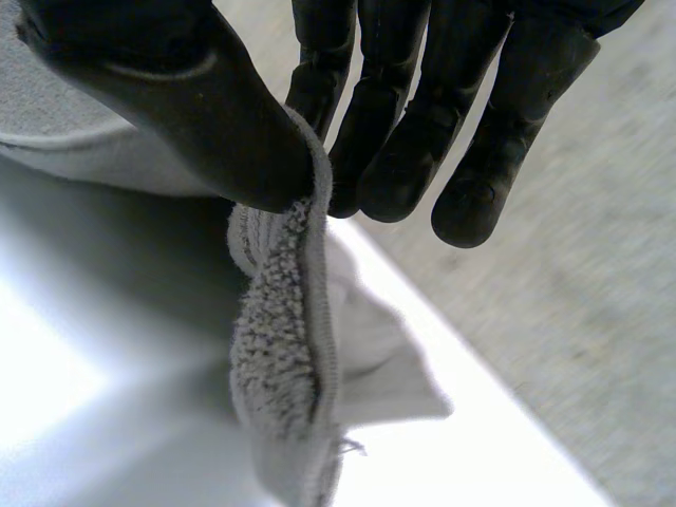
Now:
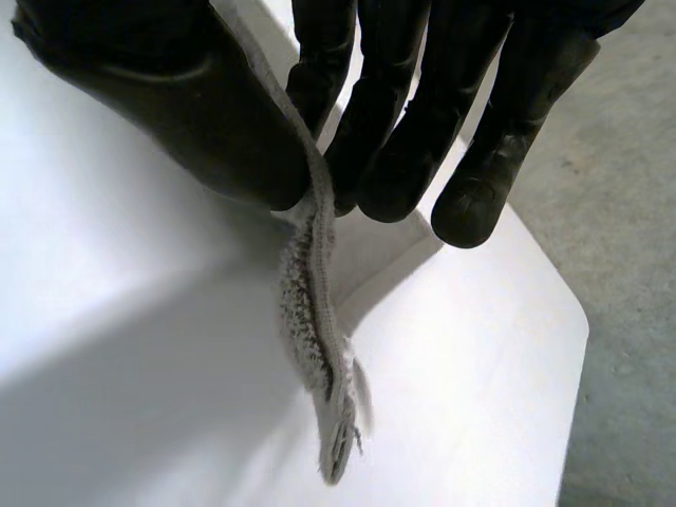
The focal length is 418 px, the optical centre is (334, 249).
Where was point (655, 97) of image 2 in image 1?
[646, 226]
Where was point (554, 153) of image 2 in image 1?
[556, 297]
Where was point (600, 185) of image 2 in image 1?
[620, 325]
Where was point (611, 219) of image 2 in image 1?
[646, 363]
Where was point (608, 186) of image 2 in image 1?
[630, 325]
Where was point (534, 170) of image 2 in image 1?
[540, 318]
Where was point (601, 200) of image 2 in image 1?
[627, 342]
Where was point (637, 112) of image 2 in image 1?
[633, 243]
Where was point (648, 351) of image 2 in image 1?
out of view
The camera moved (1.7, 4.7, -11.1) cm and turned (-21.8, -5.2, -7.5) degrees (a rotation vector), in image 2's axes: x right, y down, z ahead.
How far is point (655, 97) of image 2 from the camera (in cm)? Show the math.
Match in image 1: (646, 226)
Lens distortion: small
Corrected for the turn = (646, 226) rotated by (21.8, 5.2, 7.5) degrees = (752, 99)
Parallax in x = 752 - 655 = 97 px
Pixels from centre = 752 - 334 = 418 px
Depth = (focal length · move right - pixels from centre · move ahead) / parallax = (418 · 1.7 - 418 · (-11.1)) / 97 = (710.6 - (-4639.8)) / 97 = 5350.4 / 97 = 55.2 cm
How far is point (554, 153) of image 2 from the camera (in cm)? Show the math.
Match in image 1: (556, 297)
Lens distortion: small
Corrected for the turn = (556, 297) rotated by (21.8, 5.2, 7.5) degrees = (614, 168)
Parallax in x = 614 - 554 = 60 px
Pixels from centre = 614 - 334 = 280 px
Depth = (focal length · move right - pixels from centre · move ahead) / parallax = (418 · 1.7 - 280 · (-11.1)) / 60 = (710.6 - (-3108)) / 60 = 3818.6 / 60 = 63.6 cm
